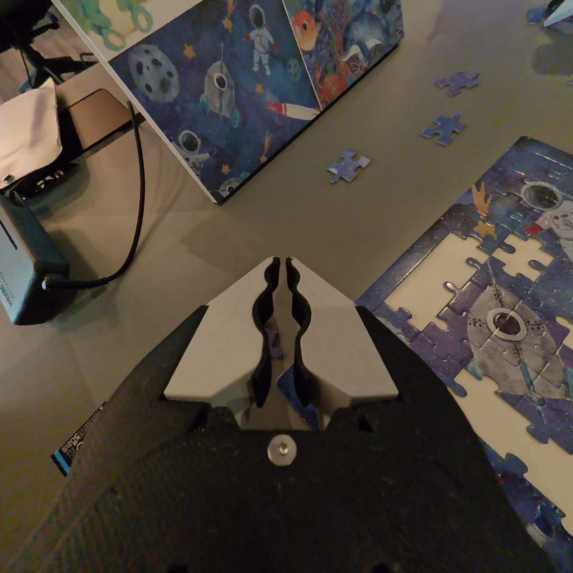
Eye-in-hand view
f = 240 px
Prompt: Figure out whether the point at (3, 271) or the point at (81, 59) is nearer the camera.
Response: the point at (3, 271)

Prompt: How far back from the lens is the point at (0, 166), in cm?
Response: 25 cm

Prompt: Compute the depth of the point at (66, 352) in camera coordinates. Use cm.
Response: 19 cm

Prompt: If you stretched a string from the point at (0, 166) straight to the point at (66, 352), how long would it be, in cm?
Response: 23 cm

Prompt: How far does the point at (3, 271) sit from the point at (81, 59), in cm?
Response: 269 cm

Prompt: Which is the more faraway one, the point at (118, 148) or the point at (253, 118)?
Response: the point at (118, 148)

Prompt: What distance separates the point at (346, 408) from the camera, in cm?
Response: 6 cm

